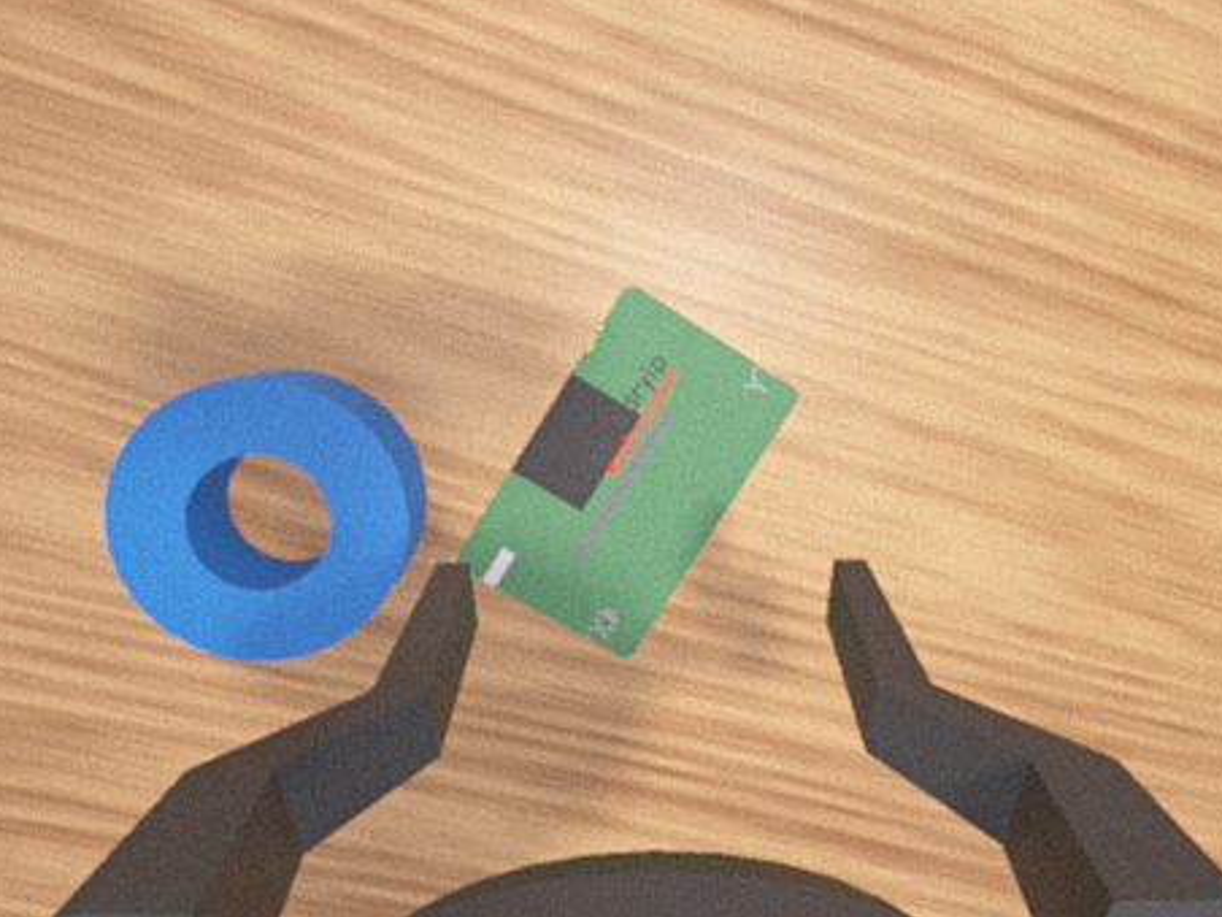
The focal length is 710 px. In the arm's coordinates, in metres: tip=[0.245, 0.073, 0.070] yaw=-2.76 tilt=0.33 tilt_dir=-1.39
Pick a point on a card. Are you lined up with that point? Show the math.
Card: at (628, 474)
Going straight down, the gripper lands at: (633, 488)
Gap right in the picture ≈ -0.001 m
Gap up in the picture ≈ 0.003 m
Picture right, in the arm's axes = (cos(yaw), sin(yaw)) = (cos(-2.76), sin(-2.76)) = (-0.928, -0.372)
Picture up, in the arm's axes = (-sin(yaw), cos(yaw)) = (0.372, -0.928)
Move = gap right · picture right + gap up · picture up = -0.001 · (-0.928, -0.372) + 0.003 · (0.372, -0.928) = (0.002, -0.002) m
New position = tip + move = (0.245, 0.073) + (0.002, -0.002) = (0.247, 0.071) m
Distance to move = √(0.002² + (-0.002)²) = 0.003 m
Lined up (within 0.02 m)? 0.003 < 0.02, so yes
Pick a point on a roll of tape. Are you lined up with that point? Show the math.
Roll of tape: at (204, 545)
Going straight down, the gripper lands at: (633, 488)
Gap right in the picture ≈ -0.101 m
Gap up in the picture ≈ -0.007 m
Picture right, in the arm's axes = (cos(yaw), sin(yaw)) = (cos(-2.76), sin(-2.76)) = (-0.928, -0.372)
Picture up, in the arm's axes = (-sin(yaw), cos(yaw)) = (0.372, -0.928)
Move = gap right · picture right + gap up · picture up = -0.101 · (-0.928, -0.372) + (-0.007) · (0.372, -0.928) = (0.091, 0.044) m
New position = tip + move = (0.245, 0.073) + (0.091, 0.044) = (0.336, 0.117) m
Distance to move = √(0.091² + 0.044²) = 0.101 m
Lined up (within 0.02 m)? 0.101 ≥ 0.02, so no
